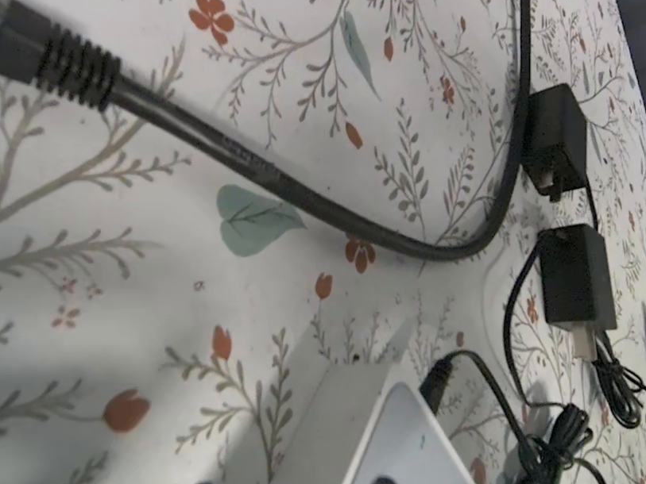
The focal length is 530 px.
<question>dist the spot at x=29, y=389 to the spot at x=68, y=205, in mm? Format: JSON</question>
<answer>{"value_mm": 34}</answer>
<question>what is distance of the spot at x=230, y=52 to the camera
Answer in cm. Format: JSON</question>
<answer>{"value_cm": 14.7}</answer>
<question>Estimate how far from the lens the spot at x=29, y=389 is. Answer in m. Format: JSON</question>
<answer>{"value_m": 0.097}</answer>
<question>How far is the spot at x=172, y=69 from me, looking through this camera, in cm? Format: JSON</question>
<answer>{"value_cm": 13.2}</answer>
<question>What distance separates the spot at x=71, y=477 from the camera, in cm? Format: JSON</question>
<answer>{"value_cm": 10.0}</answer>
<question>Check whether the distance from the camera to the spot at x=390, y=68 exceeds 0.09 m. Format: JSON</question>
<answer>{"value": true}</answer>
